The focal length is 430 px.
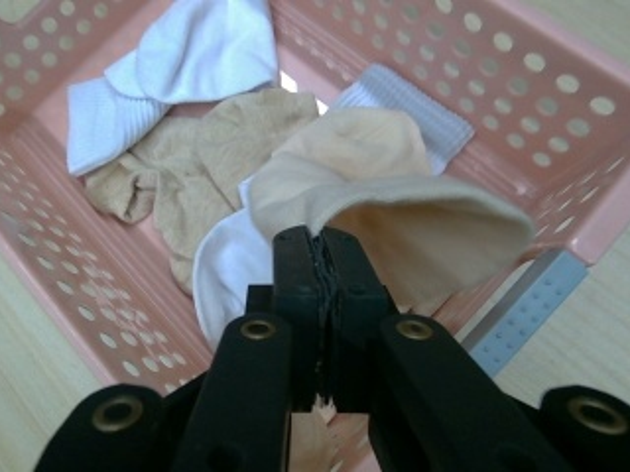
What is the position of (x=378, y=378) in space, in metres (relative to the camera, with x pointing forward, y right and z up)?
(0.075, 0.011, -0.025)

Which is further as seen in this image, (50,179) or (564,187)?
(50,179)

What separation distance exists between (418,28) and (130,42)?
18.4cm

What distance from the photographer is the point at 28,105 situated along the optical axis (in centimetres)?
25.7

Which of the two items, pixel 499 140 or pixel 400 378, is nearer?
pixel 400 378

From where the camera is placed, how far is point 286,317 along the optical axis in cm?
7.9

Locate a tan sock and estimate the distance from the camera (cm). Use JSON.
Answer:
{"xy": [197, 162], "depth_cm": 24.2}

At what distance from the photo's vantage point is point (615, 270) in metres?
0.226

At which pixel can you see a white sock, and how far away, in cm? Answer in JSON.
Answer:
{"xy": [184, 48], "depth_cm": 24.2}

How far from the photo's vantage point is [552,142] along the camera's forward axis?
0.666 ft

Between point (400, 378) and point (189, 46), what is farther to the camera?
point (189, 46)

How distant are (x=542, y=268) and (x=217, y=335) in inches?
5.53

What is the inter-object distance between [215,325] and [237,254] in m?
0.037

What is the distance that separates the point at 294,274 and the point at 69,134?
0.222 metres

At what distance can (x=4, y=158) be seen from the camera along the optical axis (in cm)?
23.0

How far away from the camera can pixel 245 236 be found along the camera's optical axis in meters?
0.215

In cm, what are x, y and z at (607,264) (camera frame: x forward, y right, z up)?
(22.7, 14.5, -1.4)

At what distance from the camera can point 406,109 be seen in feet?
0.777

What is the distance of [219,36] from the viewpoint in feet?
0.832
